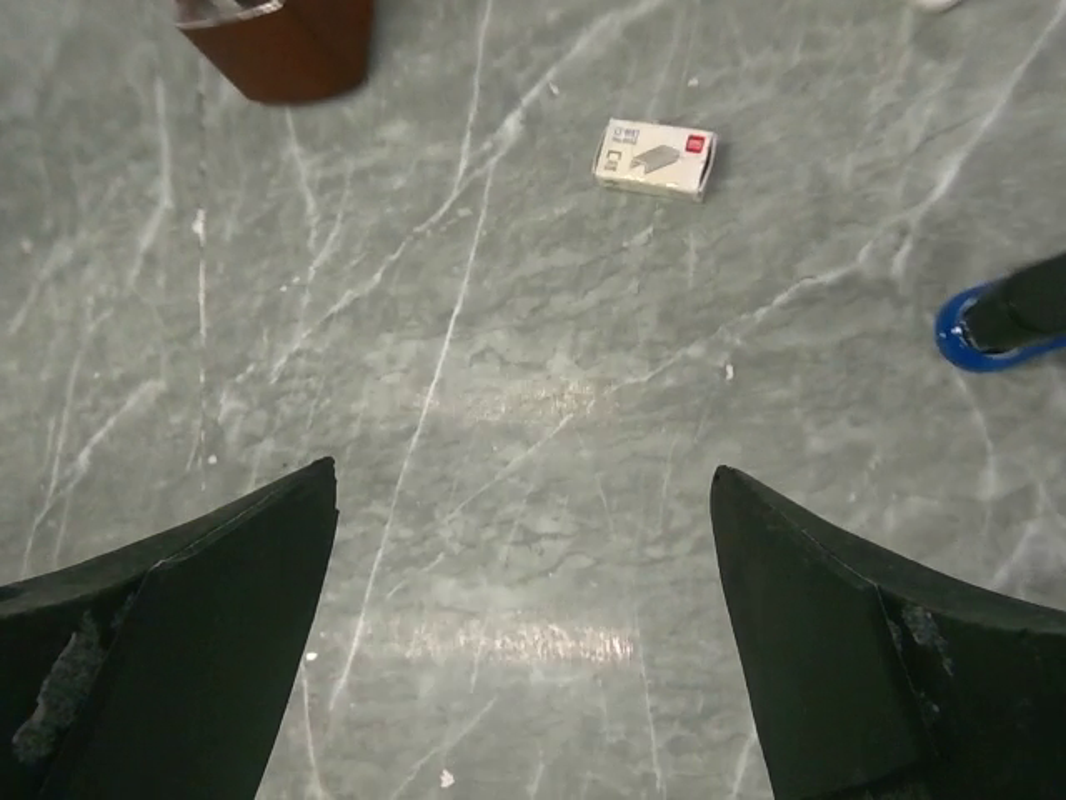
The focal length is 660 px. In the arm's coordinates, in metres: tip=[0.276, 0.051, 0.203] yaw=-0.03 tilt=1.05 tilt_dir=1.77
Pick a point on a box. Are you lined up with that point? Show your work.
Box: pixel (642, 157)
Going straight down, the gripper lands at: (676, 482)
Gap right in the image ≈ -0.010 m
Gap up in the image ≈ 0.161 m
Image right, in the arm's axes = (cos(yaw), sin(yaw)) = (cos(-0.03), sin(-0.03)) = (1.000, -0.030)
Image up, in the arm's axes = (-sin(yaw), cos(yaw)) = (0.030, 1.000)
Move = gap right · image right + gap up · image up = -0.010 · (1.000, -0.030) + 0.161 · (0.030, 1.000) = (-0.005, 0.161) m
New position = tip + move = (0.276, 0.051) + (-0.005, 0.161) = (0.271, 0.212) m
Distance to move = √((-0.005)² + 0.161²) = 0.161 m
Lined up (within 0.02 m)? 0.161 ≥ 0.02, so no
